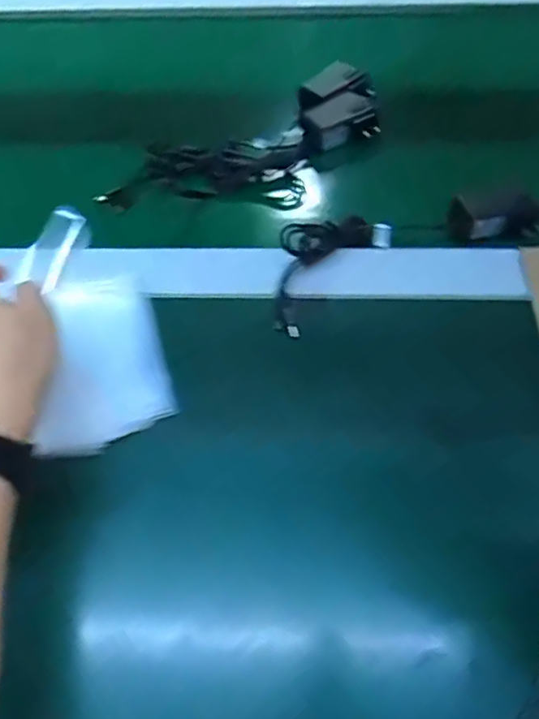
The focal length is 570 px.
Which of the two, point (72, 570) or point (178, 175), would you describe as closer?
point (72, 570)

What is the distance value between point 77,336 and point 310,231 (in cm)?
21.0

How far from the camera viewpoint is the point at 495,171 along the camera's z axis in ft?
1.995

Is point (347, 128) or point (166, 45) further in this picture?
point (166, 45)

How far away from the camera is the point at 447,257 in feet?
1.540

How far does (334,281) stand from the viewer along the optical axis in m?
0.470

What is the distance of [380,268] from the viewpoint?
1.558 ft

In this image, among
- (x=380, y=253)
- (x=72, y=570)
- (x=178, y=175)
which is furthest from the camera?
(x=178, y=175)

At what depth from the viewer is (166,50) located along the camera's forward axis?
0.973 meters

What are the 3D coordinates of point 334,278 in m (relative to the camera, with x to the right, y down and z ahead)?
(0.054, -0.068, 0.470)

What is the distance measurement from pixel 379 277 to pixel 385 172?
36.0 centimetres

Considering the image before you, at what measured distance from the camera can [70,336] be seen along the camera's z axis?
1.531 ft

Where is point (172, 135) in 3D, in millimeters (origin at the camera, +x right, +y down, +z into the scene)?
(-183, -426, 1062)

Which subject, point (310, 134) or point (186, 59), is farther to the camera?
point (186, 59)

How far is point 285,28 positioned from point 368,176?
0.945 ft

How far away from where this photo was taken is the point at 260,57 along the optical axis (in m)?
0.907

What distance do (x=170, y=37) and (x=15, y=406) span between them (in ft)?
2.834

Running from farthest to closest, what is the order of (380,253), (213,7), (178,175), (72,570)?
(213,7), (178,175), (380,253), (72,570)

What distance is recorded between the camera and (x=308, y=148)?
569 millimetres

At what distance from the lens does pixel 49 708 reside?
39.6 cm

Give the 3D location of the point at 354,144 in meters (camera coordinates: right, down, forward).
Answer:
(0.085, -0.217, 0.568)

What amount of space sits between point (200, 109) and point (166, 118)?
78 millimetres

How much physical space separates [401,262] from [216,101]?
669mm
